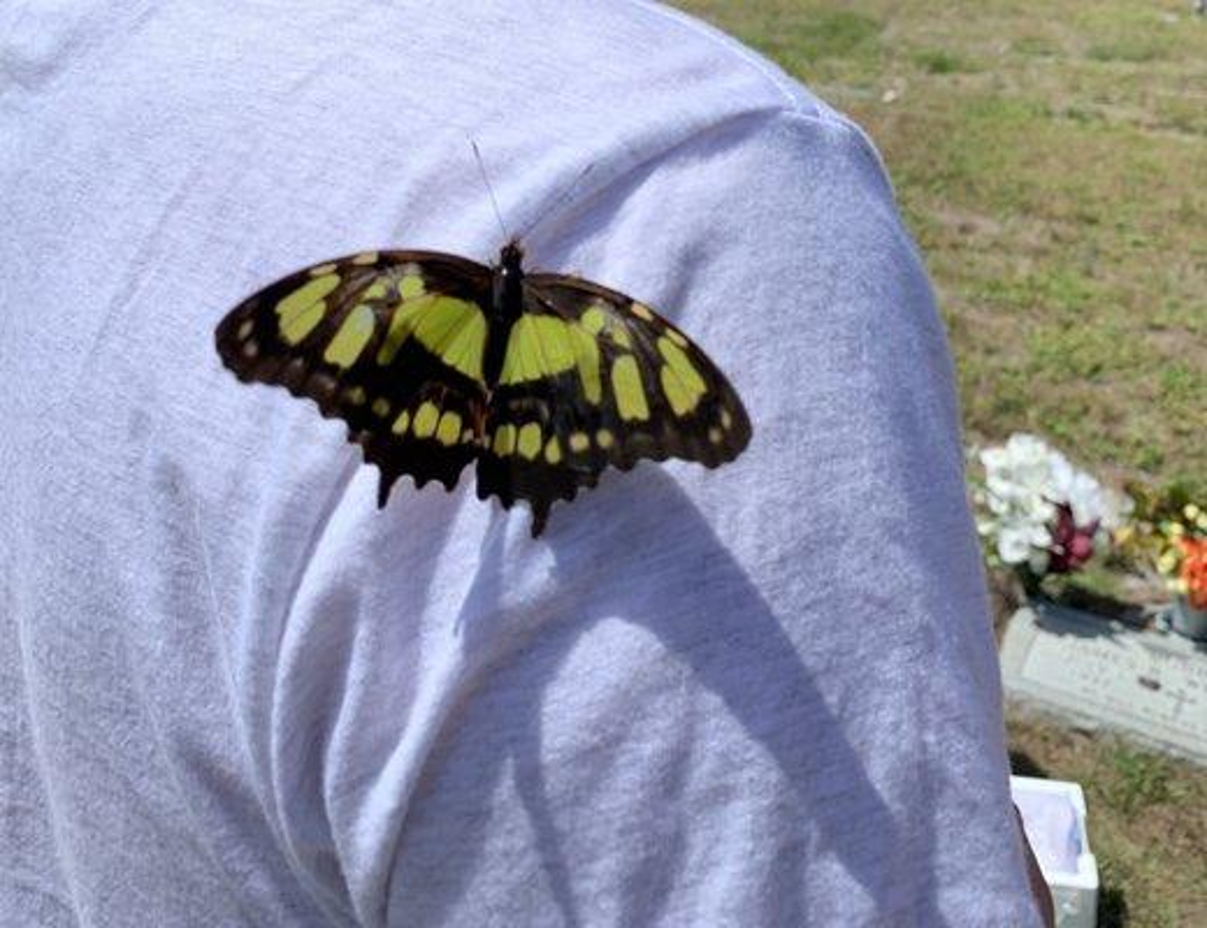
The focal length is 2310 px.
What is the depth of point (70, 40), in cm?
44.5
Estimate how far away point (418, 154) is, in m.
0.396
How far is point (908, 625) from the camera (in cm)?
37.7
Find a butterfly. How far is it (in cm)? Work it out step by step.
Position in the image: (486, 374)
Opposite edges: (221, 323), (746, 421)
Apparent span = √((746 - 221)² + (421 - 323)²) = 534 px
Actual span ≈ 8.8 cm
Depth = focal length · actual span / apparent span = 2310 · 8.8 / 534 = 38.1 cm
